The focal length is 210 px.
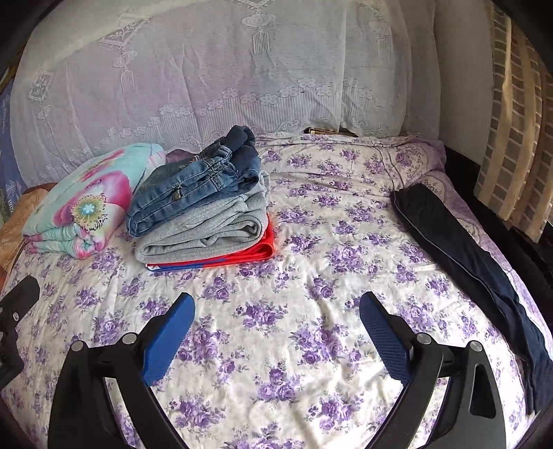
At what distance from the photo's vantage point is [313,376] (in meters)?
0.207

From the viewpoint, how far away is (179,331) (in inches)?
3.47

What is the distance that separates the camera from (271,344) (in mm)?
238

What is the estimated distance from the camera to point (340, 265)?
0.350 meters

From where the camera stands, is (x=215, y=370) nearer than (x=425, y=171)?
Yes

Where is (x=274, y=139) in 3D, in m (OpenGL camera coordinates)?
(-0.009, 0.279, -0.572)

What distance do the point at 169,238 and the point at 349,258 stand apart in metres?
0.304

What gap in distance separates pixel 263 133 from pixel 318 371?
60.4 centimetres

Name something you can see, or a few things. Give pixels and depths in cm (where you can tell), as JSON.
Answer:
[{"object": "lace-covered headboard", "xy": [225, 69]}, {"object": "curtain", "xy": [518, 121]}, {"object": "floral bed sheet", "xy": [311, 259], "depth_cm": 35.9}, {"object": "red-and-blue garment", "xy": [215, 261], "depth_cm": 34.2}, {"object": "folded floral quilt", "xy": [80, 197]}]

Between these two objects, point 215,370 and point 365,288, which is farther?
point 365,288

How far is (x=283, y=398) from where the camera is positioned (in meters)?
0.185

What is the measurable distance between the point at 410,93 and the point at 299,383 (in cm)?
85.2

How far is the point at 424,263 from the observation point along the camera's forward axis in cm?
34.4

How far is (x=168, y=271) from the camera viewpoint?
1.088ft

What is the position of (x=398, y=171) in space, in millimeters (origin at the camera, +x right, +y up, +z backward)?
(366, 194, -552)

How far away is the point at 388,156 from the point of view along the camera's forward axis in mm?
571

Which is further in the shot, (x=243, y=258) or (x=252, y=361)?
(x=243, y=258)

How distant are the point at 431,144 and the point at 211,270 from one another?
798 mm
